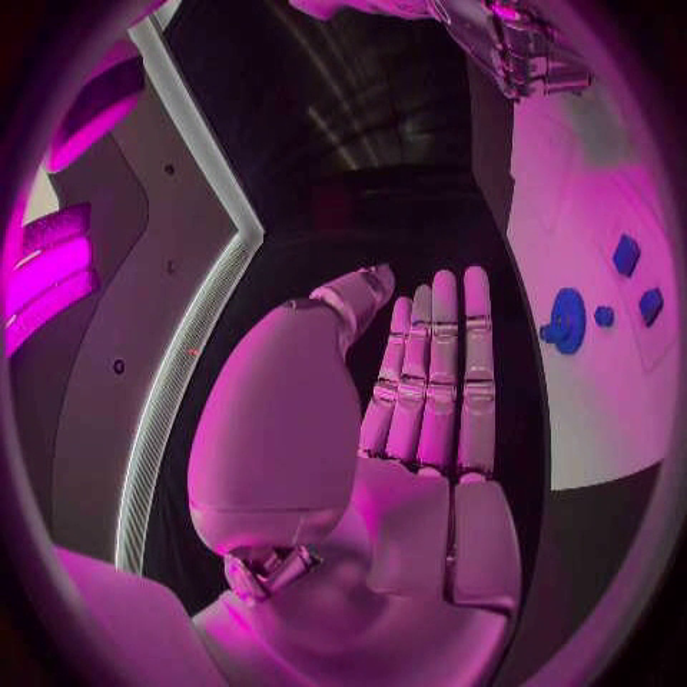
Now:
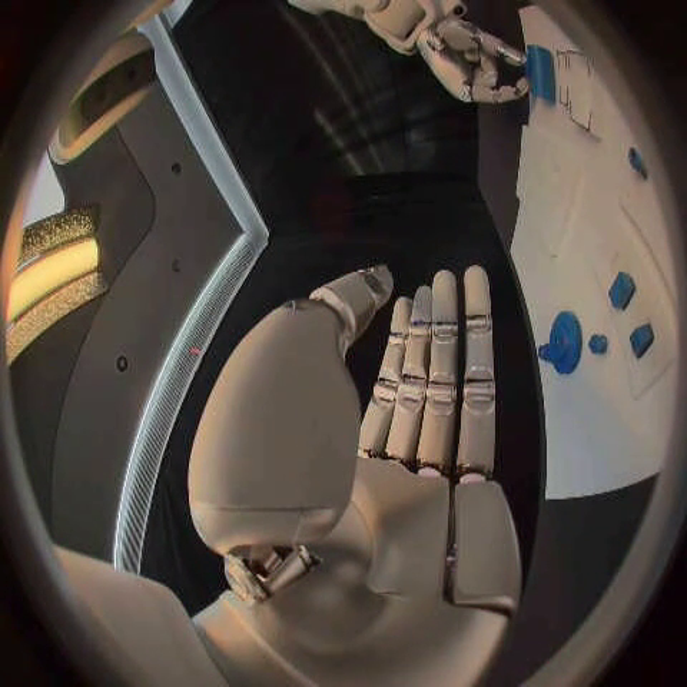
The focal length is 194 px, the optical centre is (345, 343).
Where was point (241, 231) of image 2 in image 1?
[235, 229]
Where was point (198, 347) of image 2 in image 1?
[195, 347]
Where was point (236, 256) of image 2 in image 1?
[232, 255]
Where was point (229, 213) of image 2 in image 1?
[223, 212]
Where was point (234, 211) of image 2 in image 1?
[228, 210]
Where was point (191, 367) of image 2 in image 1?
[188, 367]
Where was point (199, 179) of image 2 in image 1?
[193, 179]
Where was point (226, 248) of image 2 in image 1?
[222, 247]
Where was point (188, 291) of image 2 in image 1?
[184, 291]
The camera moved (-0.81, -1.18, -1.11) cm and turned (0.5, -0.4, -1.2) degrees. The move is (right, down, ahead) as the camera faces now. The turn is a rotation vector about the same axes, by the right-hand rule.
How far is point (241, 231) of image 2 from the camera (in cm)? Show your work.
Same point in image 1: (235, 229)
Lens distortion: too large to triangulate
Estimated depth: about 152.9 cm
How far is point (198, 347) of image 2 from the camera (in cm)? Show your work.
Same point in image 1: (195, 347)
Lens distortion: too large to triangulate
Estimated depth: about 124.2 cm
